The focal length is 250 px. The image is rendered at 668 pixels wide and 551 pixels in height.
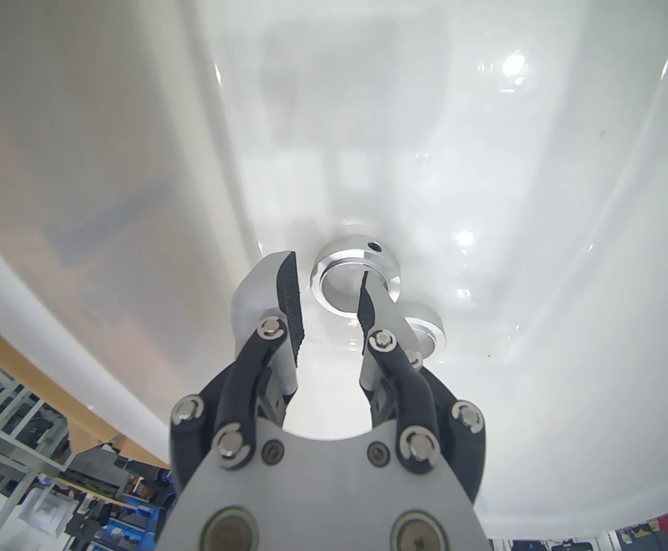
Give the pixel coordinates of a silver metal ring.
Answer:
(347, 255)

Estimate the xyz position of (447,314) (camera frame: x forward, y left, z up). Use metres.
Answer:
(0.160, -0.079, -0.023)

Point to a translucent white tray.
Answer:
[522, 156]

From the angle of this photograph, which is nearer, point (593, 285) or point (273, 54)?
point (273, 54)

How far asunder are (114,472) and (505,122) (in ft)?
13.967

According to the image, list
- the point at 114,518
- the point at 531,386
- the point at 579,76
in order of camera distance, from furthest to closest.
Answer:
the point at 114,518 → the point at 531,386 → the point at 579,76

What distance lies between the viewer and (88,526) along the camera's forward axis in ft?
7.753

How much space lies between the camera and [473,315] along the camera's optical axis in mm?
157

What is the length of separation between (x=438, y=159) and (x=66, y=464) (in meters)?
4.214

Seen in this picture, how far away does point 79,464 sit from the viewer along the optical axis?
2.660 meters

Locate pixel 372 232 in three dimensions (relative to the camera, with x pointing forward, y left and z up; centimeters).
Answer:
(13.1, -2.5, 2.5)

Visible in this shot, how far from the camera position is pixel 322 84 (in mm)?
93

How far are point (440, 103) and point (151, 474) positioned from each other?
151.62 inches

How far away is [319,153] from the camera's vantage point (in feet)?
0.363

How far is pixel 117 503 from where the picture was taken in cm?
243.0

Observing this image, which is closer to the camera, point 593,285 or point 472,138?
point 472,138

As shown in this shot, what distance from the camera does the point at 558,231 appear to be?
0.117 metres

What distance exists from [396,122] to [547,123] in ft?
0.197

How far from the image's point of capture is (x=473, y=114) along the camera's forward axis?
3.77 inches
